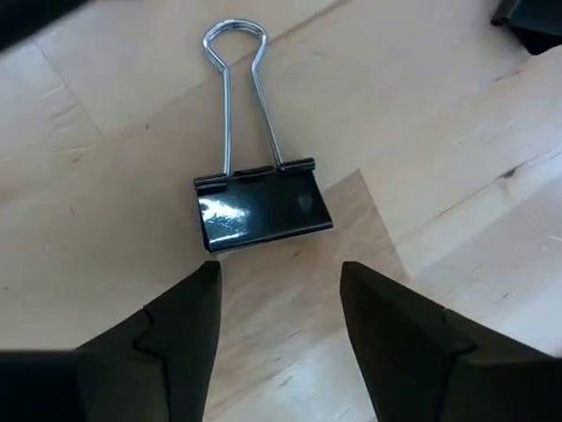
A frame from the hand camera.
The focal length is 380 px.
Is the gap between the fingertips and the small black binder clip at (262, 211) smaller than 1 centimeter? no
